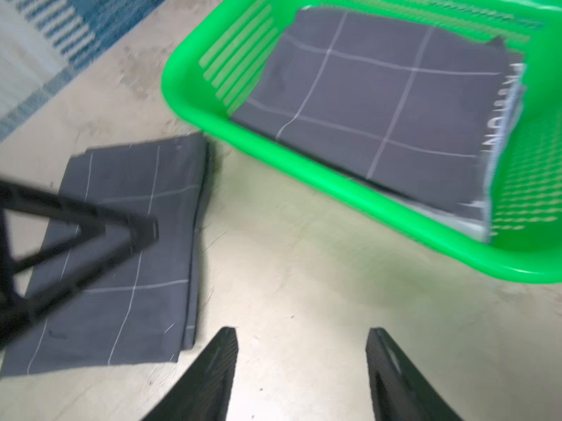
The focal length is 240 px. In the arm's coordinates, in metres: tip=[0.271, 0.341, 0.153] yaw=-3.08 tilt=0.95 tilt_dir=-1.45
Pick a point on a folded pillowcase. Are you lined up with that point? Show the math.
Folded pillowcase: at (132, 254)
Spot straight below the gripper: (315, 342)
Gap right in the picture ≈ -0.101 m
Gap up in the picture ≈ 0.041 m
Picture right, in the arm's axes = (cos(yaw), sin(yaw)) = (cos(-3.08), sin(-3.08)) = (-0.998, -0.062)
Picture up, in the arm's axes = (-sin(yaw), cos(yaw)) = (0.062, -0.998)
Move = gap right · picture right + gap up · picture up = -0.101 · (-0.998, -0.062) + 0.041 · (0.062, -0.998) = (0.103, -0.035) m
New position = tip + move = (0.271, 0.341) + (0.103, -0.035) = (0.374, 0.306) m
Length of the move = √(0.103² + (-0.035)²) = 0.109 m
Lined up (within 0.02 m)? 0.109 ≥ 0.02, so no
